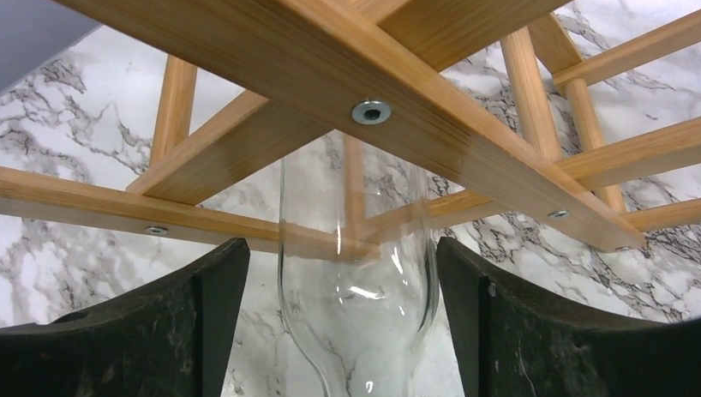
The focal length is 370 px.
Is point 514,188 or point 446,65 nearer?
point 446,65

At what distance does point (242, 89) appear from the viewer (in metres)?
0.261

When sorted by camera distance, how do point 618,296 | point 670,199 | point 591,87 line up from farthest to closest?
1. point 591,87
2. point 670,199
3. point 618,296

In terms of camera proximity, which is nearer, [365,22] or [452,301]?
[365,22]

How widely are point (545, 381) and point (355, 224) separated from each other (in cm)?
9.4

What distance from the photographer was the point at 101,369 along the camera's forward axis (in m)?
0.064

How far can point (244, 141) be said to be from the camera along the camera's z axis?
0.323 feet

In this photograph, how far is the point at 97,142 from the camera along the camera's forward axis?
24.6cm

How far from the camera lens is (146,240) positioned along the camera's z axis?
22.3 cm

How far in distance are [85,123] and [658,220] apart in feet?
1.158

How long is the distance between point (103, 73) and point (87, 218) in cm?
19.3

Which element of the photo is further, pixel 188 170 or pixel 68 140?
pixel 68 140

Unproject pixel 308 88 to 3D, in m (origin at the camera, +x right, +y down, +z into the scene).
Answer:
(-0.008, -0.020, 0.067)

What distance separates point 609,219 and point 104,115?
0.992 feet

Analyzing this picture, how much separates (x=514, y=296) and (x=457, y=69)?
0.221 metres

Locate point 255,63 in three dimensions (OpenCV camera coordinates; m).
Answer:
(-0.015, -0.022, 0.061)

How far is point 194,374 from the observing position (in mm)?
99

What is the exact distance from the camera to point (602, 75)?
23.8cm

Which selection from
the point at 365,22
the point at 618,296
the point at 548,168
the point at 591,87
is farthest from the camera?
the point at 591,87

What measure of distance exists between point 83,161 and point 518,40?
264mm

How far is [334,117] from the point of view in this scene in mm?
75

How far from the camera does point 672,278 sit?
0.214m

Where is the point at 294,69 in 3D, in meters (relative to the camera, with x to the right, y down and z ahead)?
(-0.009, -0.021, 0.062)
